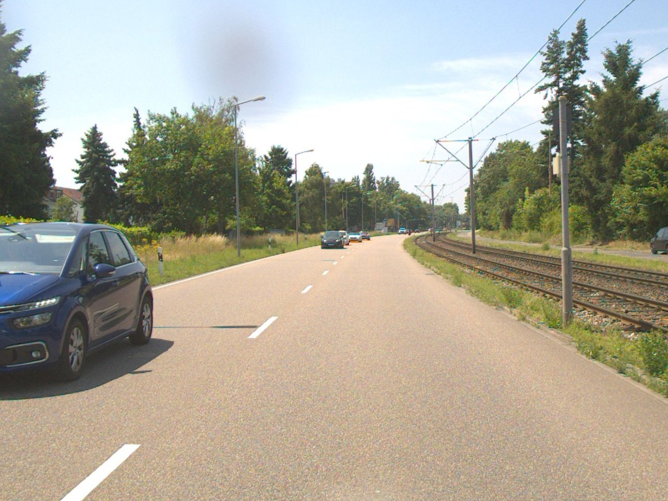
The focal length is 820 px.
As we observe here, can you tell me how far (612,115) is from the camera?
61386mm

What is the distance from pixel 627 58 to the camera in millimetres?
63386

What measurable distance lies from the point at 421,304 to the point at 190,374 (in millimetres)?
9013

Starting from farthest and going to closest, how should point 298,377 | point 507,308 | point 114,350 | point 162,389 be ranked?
point 507,308 > point 114,350 > point 298,377 > point 162,389

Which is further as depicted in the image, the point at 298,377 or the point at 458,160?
the point at 458,160

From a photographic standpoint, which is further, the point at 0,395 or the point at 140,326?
the point at 140,326

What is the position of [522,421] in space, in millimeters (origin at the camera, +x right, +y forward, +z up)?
(1534, 6621, -1331)

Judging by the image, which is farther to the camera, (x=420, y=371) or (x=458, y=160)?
(x=458, y=160)

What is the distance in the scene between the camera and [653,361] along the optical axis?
27.9 feet

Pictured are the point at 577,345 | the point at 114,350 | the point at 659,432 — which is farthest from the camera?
the point at 577,345

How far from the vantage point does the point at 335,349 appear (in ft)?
34.9

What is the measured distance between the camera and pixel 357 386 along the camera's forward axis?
26.7 feet

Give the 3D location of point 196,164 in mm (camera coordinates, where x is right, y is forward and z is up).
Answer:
(-10612, 64056, 6352)

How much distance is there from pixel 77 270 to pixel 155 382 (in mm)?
1903

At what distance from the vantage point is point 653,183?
50.4m

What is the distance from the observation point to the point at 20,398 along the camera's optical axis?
7.97 metres

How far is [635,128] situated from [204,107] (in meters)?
37.6

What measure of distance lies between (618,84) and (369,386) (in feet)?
196

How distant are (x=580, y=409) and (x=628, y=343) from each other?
3.54 metres

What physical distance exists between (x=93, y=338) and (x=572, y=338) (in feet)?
21.1

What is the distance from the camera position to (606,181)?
195ft

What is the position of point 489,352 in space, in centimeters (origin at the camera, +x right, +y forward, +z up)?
(198, 1038, -124)

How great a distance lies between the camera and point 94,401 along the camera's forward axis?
7672mm
